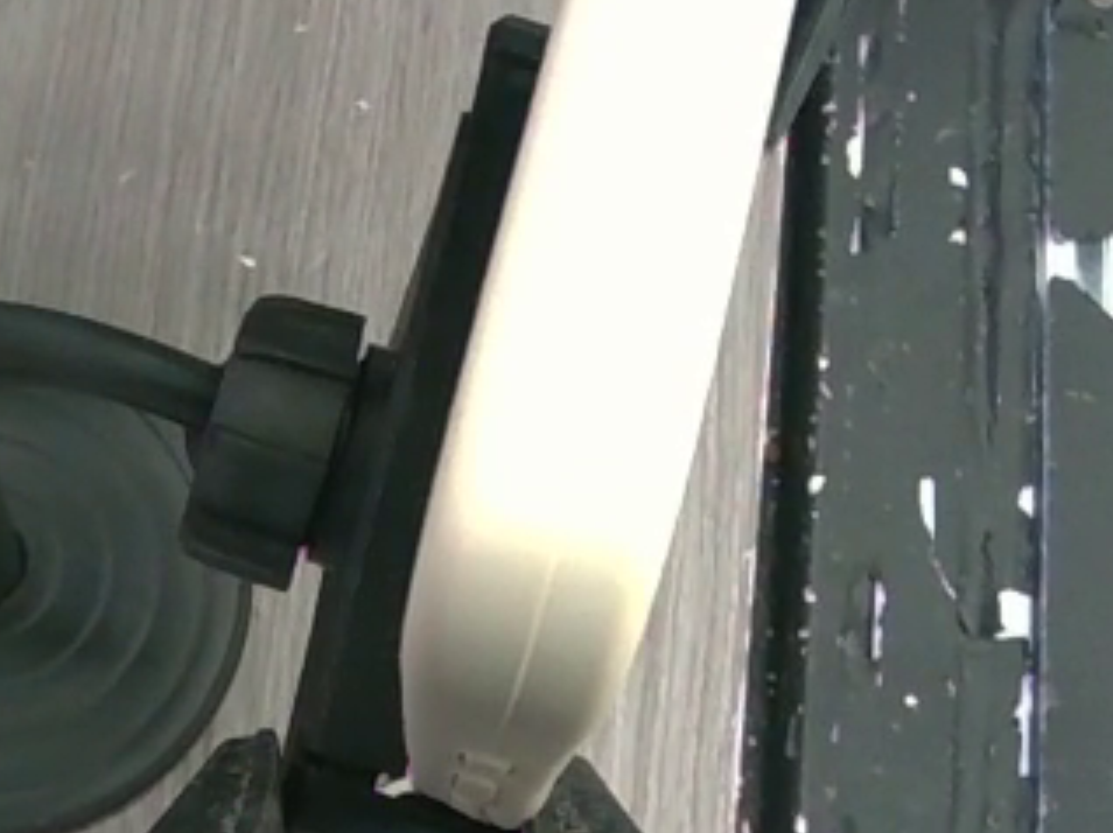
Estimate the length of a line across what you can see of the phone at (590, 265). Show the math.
Actual size ≈ 1.2 cm
Endpoints: (497, 244), (726, 297)
Apparent size = √((726 − 497)² + (297 − 244)²) = 235 px
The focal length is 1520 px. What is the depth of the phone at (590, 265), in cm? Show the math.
Depth = focal length × actual size ÷ apparent size = 1520 × 1.2 ÷ 235 = 7.8 cm
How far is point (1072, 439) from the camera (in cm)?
38.0
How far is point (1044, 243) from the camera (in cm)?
39.0
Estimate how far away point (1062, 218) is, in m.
0.392
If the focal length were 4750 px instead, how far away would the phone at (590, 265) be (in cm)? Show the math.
Depth = focal length × actual size ÷ apparent size = 4750 × 1.2 ÷ 235 = 24.3 cm
